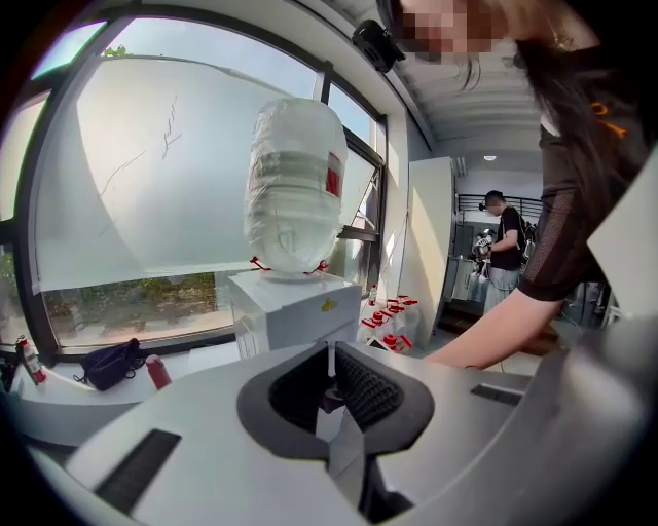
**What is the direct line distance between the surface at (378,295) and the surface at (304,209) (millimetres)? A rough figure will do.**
Roughly 1572 millimetres in a straight line.

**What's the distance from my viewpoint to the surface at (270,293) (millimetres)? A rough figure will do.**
The camera is 302 millimetres from the surface at (270,293).

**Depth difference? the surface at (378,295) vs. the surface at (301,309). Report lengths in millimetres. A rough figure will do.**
Roughly 1411 millimetres.

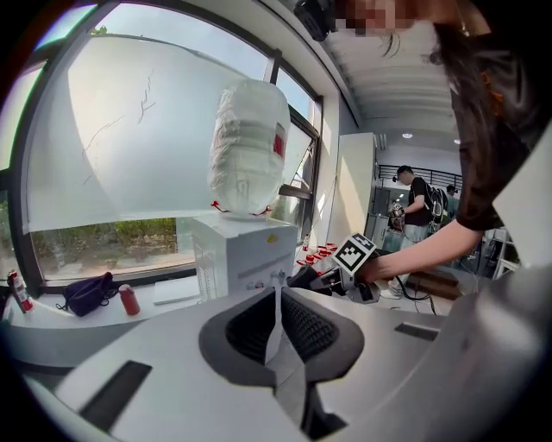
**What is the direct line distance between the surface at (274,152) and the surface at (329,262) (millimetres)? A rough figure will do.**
Roughly 1131 millimetres in a straight line.

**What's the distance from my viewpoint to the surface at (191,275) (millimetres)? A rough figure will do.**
The camera is 756 millimetres from the surface at (191,275).

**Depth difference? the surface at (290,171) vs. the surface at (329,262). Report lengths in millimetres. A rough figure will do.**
Roughly 207 millimetres.

